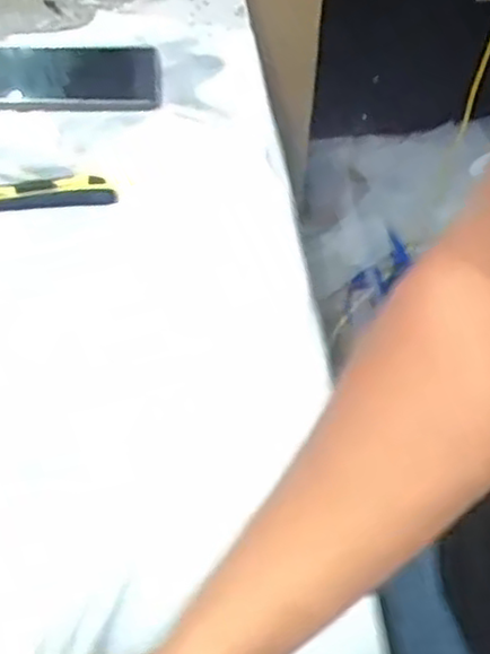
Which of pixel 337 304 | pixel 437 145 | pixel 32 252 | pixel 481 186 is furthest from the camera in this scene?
pixel 437 145

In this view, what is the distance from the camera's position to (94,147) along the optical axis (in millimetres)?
690

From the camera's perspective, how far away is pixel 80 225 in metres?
0.666

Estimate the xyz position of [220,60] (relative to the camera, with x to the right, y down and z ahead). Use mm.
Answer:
(-23, -258, 767)

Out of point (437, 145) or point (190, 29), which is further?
point (437, 145)

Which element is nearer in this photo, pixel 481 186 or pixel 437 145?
pixel 481 186

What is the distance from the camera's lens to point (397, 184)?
5.449ft

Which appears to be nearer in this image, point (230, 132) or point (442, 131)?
point (230, 132)

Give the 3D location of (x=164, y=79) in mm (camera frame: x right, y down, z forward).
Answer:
(-75, -230, 735)

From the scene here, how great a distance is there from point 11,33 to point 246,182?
0.919 feet

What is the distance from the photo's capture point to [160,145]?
68.9 cm

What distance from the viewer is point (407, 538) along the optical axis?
0.337m

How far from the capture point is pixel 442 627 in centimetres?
60.0

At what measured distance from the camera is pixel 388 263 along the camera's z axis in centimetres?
158.2

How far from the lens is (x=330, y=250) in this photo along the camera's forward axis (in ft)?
5.311

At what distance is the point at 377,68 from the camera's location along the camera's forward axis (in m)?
1.623

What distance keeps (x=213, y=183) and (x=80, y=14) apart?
25.1cm

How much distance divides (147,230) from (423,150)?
46.05 inches

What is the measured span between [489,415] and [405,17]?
57.03 inches

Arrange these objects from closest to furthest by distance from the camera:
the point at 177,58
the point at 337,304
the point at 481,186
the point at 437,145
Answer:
the point at 481,186
the point at 177,58
the point at 337,304
the point at 437,145

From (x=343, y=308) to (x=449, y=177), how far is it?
0.379 m

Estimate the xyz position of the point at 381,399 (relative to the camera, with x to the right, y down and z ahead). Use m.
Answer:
(0.056, 0.030, 0.320)

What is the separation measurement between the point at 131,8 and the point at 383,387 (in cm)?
61.8
